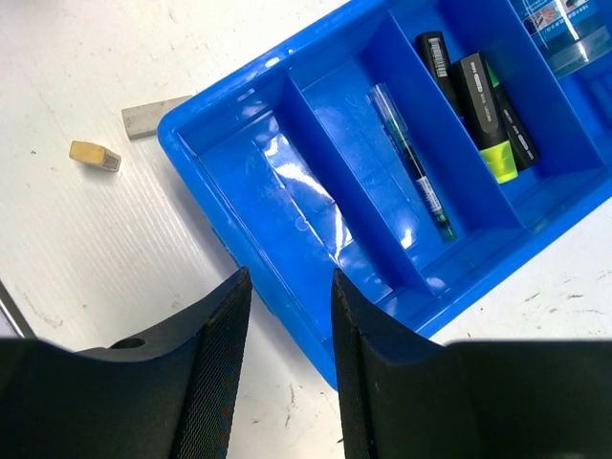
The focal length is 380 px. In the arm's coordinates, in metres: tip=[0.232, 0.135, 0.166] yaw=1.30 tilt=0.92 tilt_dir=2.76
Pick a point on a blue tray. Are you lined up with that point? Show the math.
Blue tray: at (281, 150)
Going straight down, the gripper lands at: (272, 260)
Gap right in the image ≈ 0.006 m
Gap up in the image ≈ 0.087 m
Image right, in the arm's axes = (cos(yaw), sin(yaw)) = (cos(1.30), sin(1.30)) = (0.267, 0.964)
Image up, in the arm's axes = (-sin(yaw), cos(yaw)) = (-0.964, 0.267)
Move = gap right × image right + gap up × image up = 0.006 × (0.267, 0.964) + 0.087 × (-0.964, 0.267) = (-0.082, 0.029) m
Goal = tip + move = (0.232, 0.135) + (-0.082, 0.029) = (0.150, 0.164) m
Length of the move = √((-0.082)² + 0.029²) = 0.087 m
Lined up (within 0.02 m)? 0.087 ≥ 0.02, so no
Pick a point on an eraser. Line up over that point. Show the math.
Eraser: at (83, 152)
Going straight down, the gripper lands at: (272, 260)
Gap right in the image ≈ -0.130 m
Gap up in the image ≈ 0.074 m
Image right, in the arm's axes = (cos(yaw), sin(yaw)) = (cos(1.30), sin(1.30)) = (0.267, 0.964)
Image up, in the arm's axes = (-sin(yaw), cos(yaw)) = (-0.964, 0.267)
Move = gap right × image right + gap up × image up = -0.130 × (0.267, 0.964) + 0.074 × (-0.964, 0.267) = (-0.106, -0.106) m
Goal = tip + move = (0.232, 0.135) + (-0.106, -0.106) = (0.126, 0.029) m
Length of the move = √((-0.106)² + (-0.106)²) = 0.150 m
Lined up already (within 0.02 m)? 0.150 ≥ 0.02, so no
